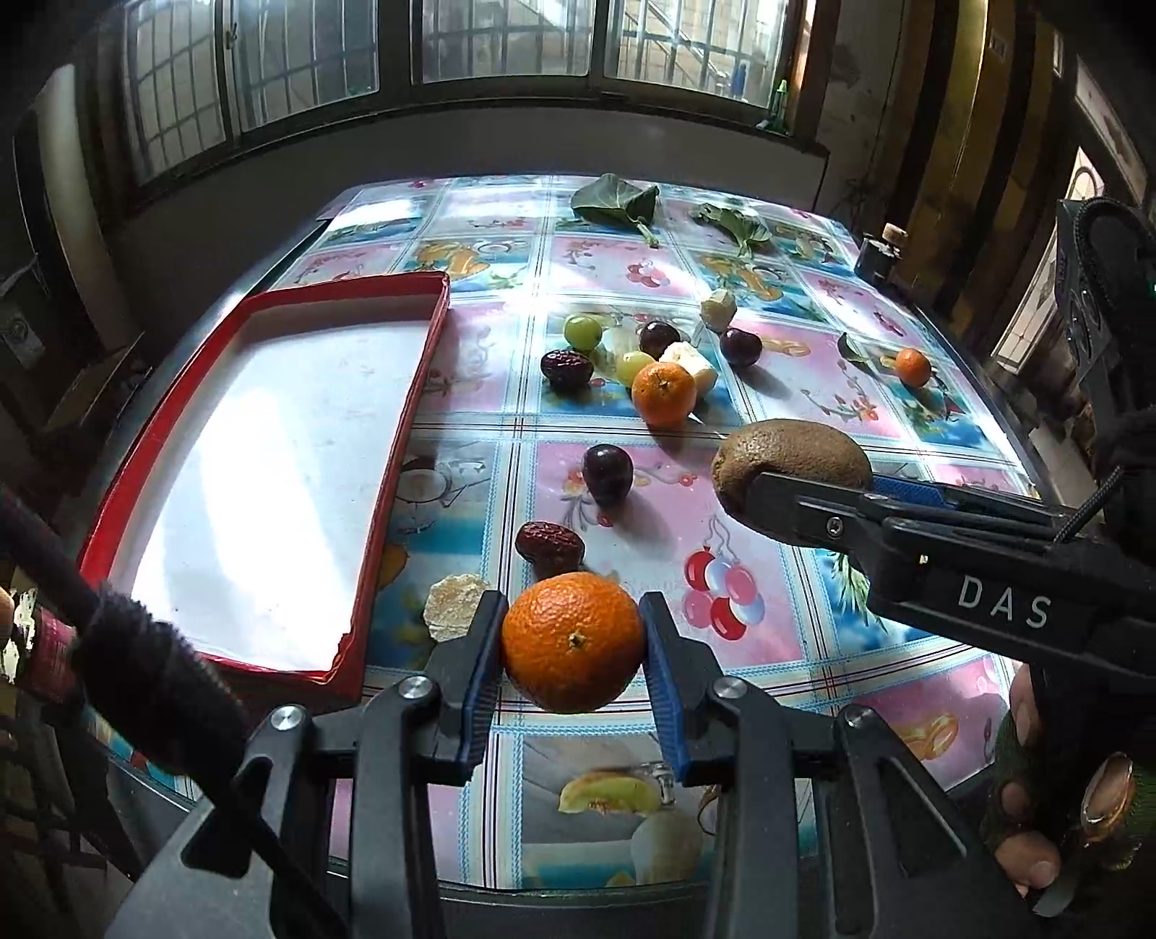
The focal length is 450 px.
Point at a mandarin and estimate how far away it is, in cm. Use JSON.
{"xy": [571, 633], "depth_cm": 9.8}
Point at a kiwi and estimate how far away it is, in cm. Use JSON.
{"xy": [813, 451], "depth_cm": 13.6}
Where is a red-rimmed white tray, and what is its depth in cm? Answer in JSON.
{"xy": [243, 519], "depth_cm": 19.4}
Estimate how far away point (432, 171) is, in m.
1.049
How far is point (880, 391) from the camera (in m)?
0.302
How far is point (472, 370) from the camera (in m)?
0.276
